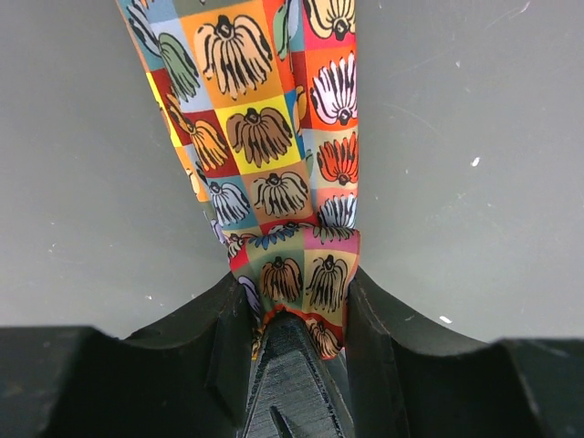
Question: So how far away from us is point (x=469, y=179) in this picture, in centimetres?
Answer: Roughly 12.4 centimetres from the viewpoint.

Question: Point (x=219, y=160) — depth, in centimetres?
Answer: Looks like 10.3 centimetres.

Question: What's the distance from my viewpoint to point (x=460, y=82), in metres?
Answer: Roughly 0.102 metres from the viewpoint.

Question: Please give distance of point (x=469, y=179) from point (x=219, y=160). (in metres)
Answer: My estimate is 0.085 metres.

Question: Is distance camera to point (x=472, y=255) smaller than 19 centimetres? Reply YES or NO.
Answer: YES

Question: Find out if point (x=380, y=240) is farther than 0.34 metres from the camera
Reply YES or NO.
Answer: NO

